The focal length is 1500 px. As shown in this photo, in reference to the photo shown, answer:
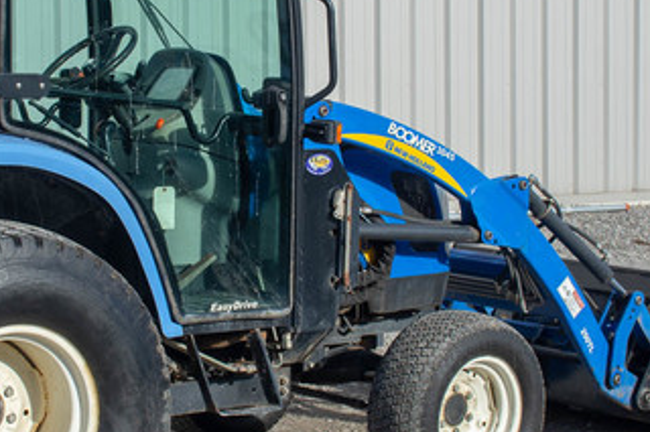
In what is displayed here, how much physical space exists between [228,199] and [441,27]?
6761mm

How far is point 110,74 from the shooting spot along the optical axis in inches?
178

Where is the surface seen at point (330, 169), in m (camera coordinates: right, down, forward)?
(0.02, -0.16, 4.99)

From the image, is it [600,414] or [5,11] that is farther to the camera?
[600,414]

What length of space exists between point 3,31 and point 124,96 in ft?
1.62

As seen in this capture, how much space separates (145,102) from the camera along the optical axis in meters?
4.56

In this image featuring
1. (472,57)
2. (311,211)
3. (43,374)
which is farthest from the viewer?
(472,57)

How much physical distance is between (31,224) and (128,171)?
33 cm

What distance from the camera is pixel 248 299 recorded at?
478cm

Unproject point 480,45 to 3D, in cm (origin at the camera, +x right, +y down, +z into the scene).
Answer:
(117, -129, 1146)

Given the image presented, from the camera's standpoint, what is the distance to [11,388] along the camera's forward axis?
409 cm

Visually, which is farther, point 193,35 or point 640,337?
point 640,337

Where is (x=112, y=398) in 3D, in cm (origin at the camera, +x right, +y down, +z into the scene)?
(-59, 50, 414)

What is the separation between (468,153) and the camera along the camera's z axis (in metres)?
11.4

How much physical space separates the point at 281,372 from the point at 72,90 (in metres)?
1.30

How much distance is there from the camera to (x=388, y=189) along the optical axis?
18.4ft

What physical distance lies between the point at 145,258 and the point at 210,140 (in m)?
0.49

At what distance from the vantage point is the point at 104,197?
4272 millimetres

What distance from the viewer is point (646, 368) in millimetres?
5842

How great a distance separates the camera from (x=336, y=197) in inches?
198

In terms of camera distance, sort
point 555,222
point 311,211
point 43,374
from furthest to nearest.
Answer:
point 555,222
point 311,211
point 43,374

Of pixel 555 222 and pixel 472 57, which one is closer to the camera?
pixel 555 222

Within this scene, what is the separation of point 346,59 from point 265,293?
6.11m
